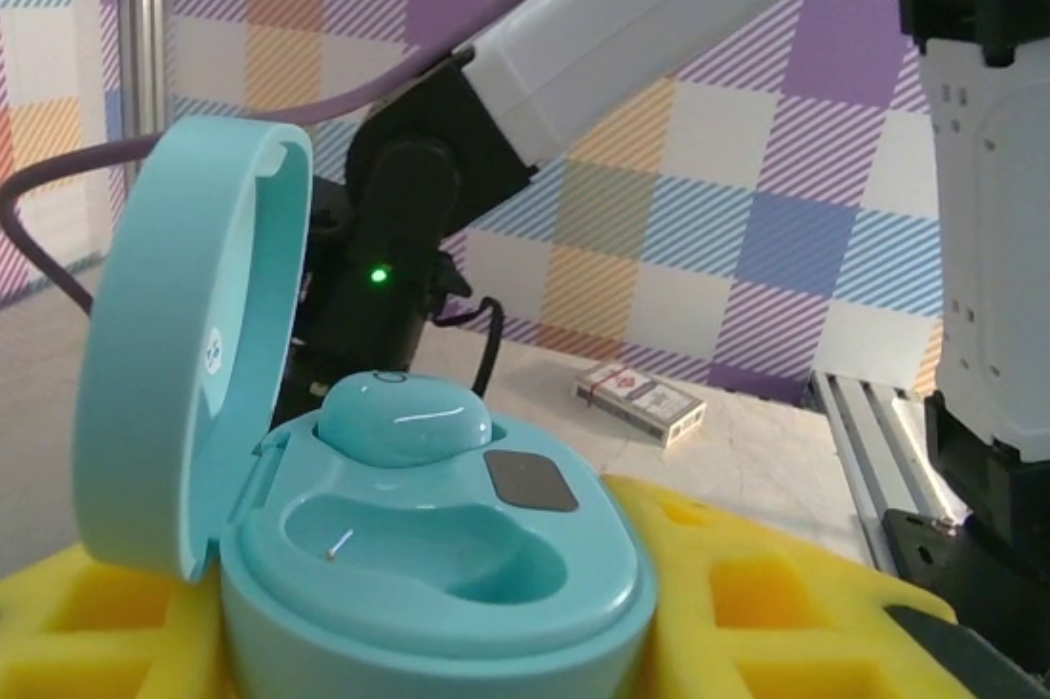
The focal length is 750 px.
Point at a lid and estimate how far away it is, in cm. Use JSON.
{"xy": [201, 282], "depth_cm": 5.1}
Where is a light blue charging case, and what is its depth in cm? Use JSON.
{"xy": [416, 545], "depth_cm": 6.8}
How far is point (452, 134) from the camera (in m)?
0.283
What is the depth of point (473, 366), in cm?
65.7
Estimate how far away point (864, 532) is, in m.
0.499
